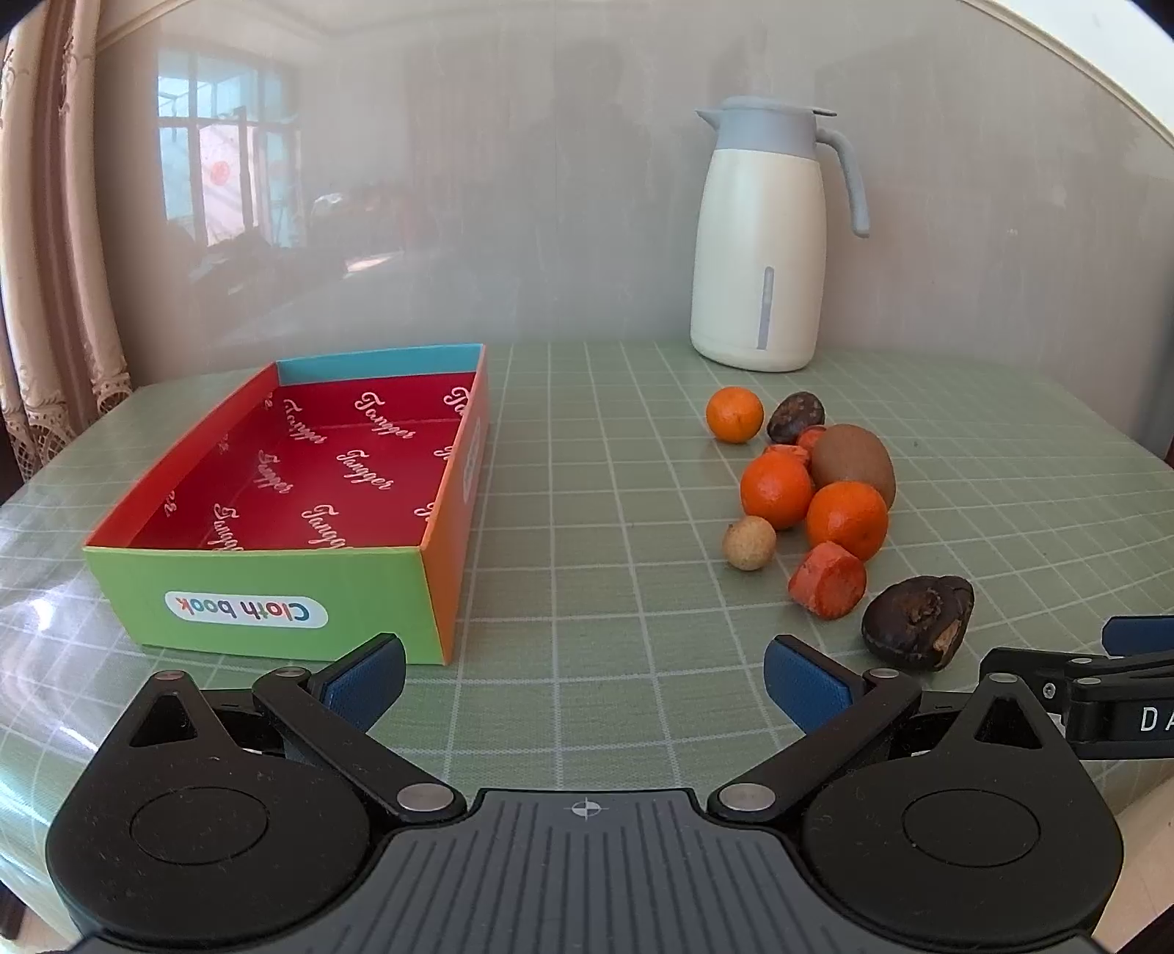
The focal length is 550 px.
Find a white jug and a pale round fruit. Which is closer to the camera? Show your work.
White jug: pixel (763, 235), depth ~ 42.7 cm
Pale round fruit: pixel (748, 543), depth ~ 24.2 cm
Comparison: 24.2 < 42.7
Closer to the camera: pale round fruit
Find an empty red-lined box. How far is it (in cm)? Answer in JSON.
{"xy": [290, 613], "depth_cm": 18.1}
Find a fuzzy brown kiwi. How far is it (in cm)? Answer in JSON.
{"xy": [855, 461], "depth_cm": 26.9}
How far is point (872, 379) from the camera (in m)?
0.493
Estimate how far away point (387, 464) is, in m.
0.337
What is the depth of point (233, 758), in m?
0.059
